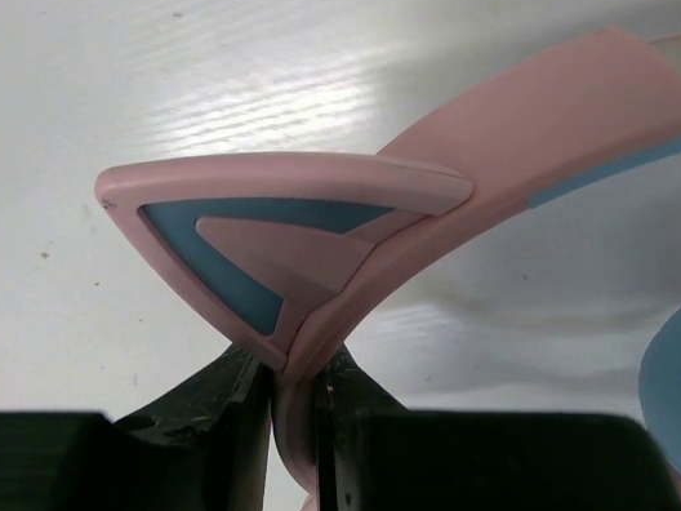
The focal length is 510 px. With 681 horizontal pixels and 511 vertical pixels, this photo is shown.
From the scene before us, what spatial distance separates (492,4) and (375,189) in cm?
15.7

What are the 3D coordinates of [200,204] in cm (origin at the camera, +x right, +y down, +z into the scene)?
(-2.2, -0.8, 8.0)

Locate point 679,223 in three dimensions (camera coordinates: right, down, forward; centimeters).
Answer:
(14.1, -1.3, 21.7)

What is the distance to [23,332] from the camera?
304 millimetres

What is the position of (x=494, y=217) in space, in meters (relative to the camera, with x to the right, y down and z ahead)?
(0.025, -0.006, 0.083)

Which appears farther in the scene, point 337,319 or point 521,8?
point 521,8

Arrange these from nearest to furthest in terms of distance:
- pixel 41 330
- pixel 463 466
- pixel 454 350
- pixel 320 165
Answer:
pixel 463 466, pixel 320 165, pixel 454 350, pixel 41 330

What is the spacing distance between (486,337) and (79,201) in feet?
0.73

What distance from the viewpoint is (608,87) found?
84mm

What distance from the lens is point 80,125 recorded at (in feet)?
0.81

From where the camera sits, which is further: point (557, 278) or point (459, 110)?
point (557, 278)

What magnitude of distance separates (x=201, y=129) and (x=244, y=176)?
17.4 centimetres

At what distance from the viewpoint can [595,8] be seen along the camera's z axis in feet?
0.64

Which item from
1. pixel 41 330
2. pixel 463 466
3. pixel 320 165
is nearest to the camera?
pixel 463 466

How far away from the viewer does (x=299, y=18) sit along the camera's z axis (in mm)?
214

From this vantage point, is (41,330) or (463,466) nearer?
(463,466)

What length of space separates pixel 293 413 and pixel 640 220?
0.594 ft

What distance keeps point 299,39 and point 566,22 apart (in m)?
0.10

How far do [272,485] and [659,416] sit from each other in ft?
0.74

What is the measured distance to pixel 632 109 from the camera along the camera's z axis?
81 mm

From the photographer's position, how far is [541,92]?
8.7 centimetres

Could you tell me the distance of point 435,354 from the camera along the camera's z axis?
25.9 cm

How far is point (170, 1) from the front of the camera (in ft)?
0.72
